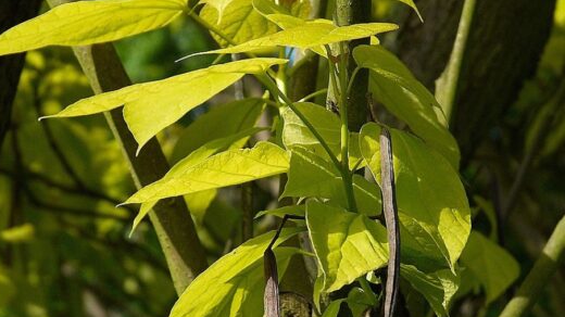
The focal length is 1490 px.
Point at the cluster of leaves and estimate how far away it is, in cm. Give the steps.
Position in the image: (281, 151)
Edge pixels: (73, 3), (494, 294)
Size in the image = sqrt((494 - 73)**2 + (294 - 3)**2) = 512 px
True size ~ 44.0 cm
Depth = focal length * true size / size in the image = 1490 * 44.0 / 512 = 128.0 cm
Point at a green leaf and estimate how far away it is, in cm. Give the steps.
Position in the image: (167, 96)
Edge pixels: (52, 115), (285, 61)
Size in the image = sqrt((285 - 52)**2 + (115 - 61)**2) = 239 px
True size ~ 20.3 cm
Depth = focal length * true size / size in the image = 1490 * 20.3 / 239 = 126.6 cm
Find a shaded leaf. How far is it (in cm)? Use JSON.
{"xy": [218, 311], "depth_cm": 133.4}
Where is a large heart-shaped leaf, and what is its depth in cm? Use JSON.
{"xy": [89, 23], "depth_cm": 135.8}
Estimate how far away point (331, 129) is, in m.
1.288
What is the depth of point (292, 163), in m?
1.224
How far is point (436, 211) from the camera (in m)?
1.244
